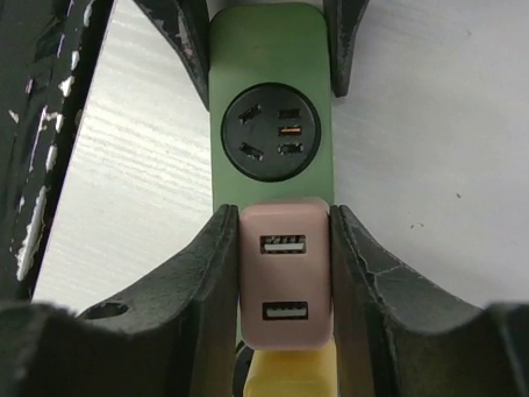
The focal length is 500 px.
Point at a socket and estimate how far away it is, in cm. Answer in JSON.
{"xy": [270, 125], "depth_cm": 18.3}
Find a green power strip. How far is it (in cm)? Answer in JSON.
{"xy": [266, 37], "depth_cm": 18.6}
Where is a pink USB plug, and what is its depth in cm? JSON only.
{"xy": [284, 233], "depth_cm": 13.5}
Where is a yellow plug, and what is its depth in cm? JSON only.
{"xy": [291, 384], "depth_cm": 14.4}
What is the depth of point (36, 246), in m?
0.24
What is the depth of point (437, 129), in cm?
22.0
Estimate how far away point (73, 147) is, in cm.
23.1
